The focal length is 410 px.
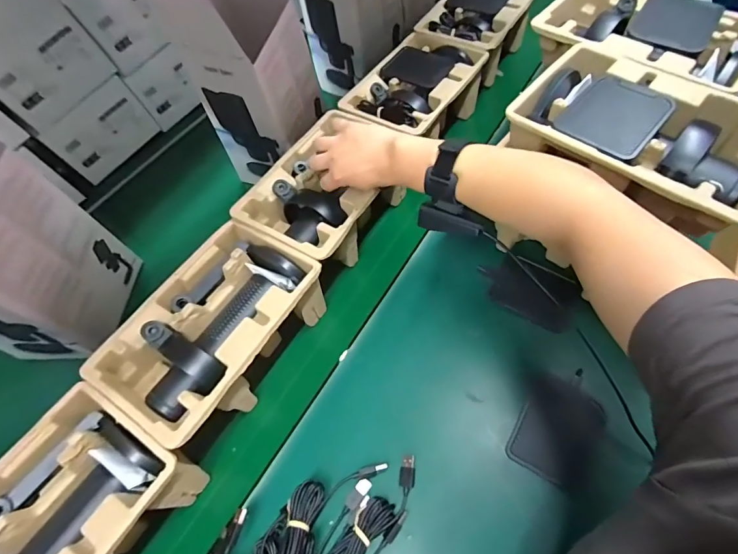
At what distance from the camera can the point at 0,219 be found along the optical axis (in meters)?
0.430

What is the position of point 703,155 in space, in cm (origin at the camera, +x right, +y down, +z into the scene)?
(30.7, -11.1, 35.0)

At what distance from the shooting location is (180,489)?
43.4cm

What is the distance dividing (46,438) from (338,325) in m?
0.318

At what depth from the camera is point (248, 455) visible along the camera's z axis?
19.71 inches

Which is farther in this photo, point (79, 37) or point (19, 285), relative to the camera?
point (79, 37)

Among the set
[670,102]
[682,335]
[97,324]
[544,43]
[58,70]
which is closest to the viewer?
[682,335]

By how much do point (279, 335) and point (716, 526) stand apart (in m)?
0.449

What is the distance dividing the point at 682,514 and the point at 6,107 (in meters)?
0.824

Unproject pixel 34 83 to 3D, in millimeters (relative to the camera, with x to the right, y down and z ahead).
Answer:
(-457, -267, 589)

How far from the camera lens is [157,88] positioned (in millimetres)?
726

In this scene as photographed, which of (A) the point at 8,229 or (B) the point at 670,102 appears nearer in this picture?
(B) the point at 670,102

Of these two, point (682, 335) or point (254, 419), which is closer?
point (682, 335)

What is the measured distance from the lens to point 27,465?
1.359 ft

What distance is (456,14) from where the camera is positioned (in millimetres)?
713

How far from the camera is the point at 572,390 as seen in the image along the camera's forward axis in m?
0.453

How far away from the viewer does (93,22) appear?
609 millimetres

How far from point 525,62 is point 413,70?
0.872ft

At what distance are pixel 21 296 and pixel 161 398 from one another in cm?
17.2

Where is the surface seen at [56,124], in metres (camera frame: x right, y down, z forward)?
(-0.457, -0.227, 0.633)

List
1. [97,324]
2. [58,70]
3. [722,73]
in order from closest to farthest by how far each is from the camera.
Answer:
[722,73] < [97,324] < [58,70]

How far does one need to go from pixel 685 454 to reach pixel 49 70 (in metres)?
0.820

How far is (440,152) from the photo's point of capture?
1.267 feet
